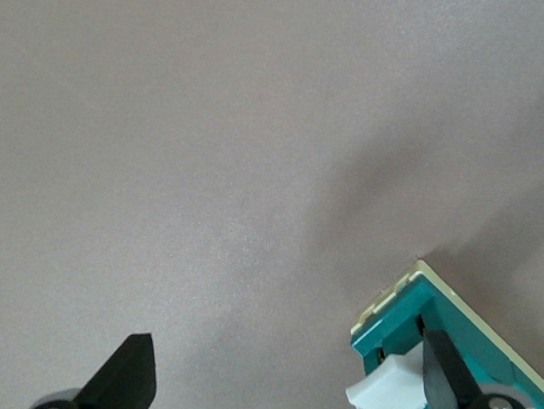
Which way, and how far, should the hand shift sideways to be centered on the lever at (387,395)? right: 3.6cm
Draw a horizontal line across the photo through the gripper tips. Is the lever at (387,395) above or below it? below
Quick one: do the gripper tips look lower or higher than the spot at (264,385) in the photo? higher
